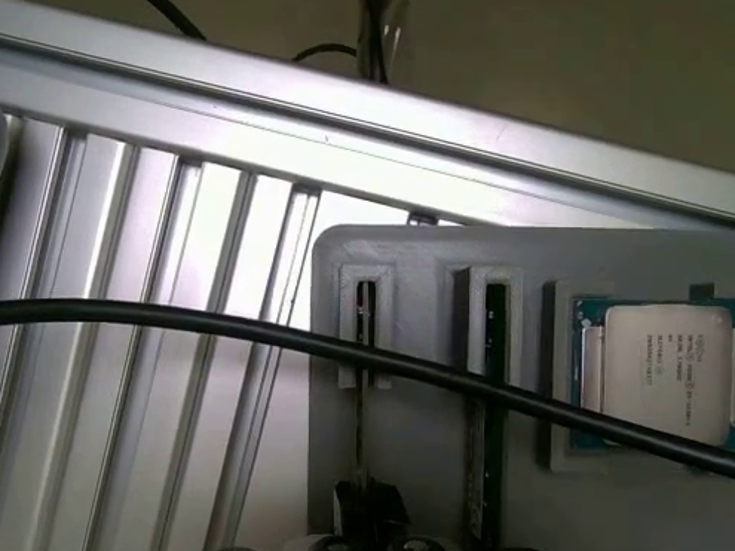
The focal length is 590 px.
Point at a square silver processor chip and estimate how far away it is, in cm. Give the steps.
Location: (668, 352)
Edge pixels: (601, 368), (733, 376)
Apparent span = √((733 − 601)² + (376 − 368)²) = 132 px
True span ≈ 4.0 cm
Depth = focal length × true span / apparent span = 590 × 4.0 / 132 = 17.9 cm
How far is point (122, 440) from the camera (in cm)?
20.1
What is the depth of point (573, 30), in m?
1.017
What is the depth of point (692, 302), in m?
0.177
